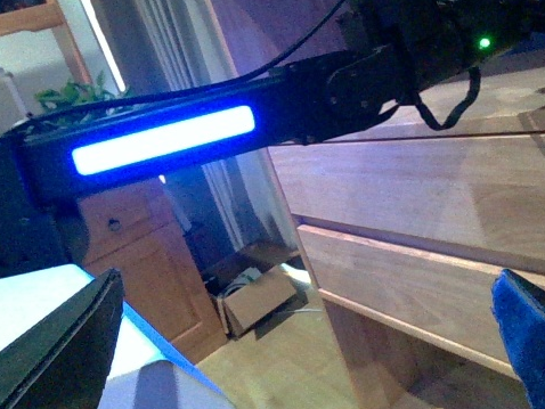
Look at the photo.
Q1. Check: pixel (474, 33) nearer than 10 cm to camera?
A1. nope

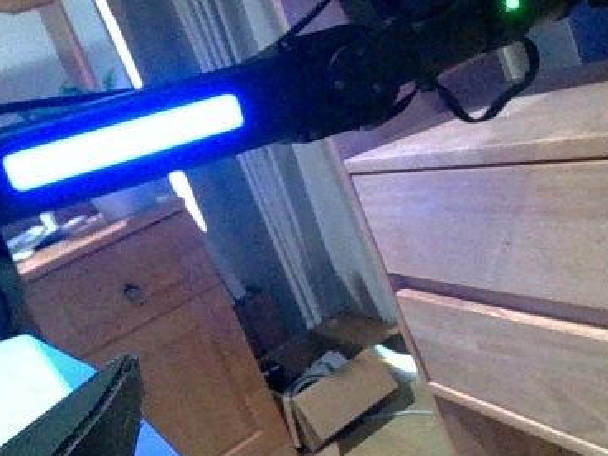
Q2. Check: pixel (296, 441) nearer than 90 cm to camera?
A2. nope

